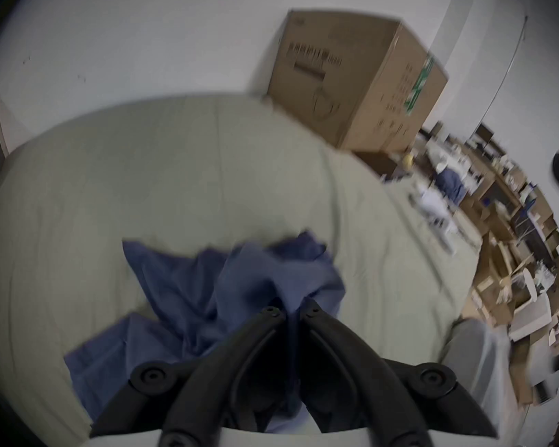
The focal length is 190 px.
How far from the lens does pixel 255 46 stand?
66.4 centimetres

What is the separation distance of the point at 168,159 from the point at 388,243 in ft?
1.679

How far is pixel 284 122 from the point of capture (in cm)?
65.4

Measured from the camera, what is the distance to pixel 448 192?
2.163 feet

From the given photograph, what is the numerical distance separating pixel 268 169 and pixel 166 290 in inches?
12.76

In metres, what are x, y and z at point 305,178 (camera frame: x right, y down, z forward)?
(0.059, -0.106, 0.445)

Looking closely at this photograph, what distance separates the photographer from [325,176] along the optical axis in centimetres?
47.3

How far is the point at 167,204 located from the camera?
30.3 cm

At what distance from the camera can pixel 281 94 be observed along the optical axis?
2.586 ft

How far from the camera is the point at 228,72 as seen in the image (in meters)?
0.722

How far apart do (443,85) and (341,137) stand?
65.1 centimetres

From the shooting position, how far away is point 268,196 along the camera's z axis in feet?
1.233

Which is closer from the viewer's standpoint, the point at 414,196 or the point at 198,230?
the point at 198,230

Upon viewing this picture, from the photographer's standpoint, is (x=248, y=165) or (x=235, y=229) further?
(x=248, y=165)

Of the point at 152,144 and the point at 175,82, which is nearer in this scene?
the point at 152,144

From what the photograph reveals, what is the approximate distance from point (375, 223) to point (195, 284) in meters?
0.375

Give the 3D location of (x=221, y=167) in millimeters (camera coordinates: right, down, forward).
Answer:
(-126, -121, 400)

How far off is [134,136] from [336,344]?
0.608 m

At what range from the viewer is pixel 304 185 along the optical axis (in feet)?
1.395

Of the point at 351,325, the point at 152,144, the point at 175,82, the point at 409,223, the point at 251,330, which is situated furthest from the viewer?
the point at 175,82

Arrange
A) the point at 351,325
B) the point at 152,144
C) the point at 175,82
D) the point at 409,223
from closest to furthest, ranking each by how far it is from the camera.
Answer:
the point at 351,325
the point at 152,144
the point at 409,223
the point at 175,82

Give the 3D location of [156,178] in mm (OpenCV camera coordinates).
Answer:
(-246, -86, 334)

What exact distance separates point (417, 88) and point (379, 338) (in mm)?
806
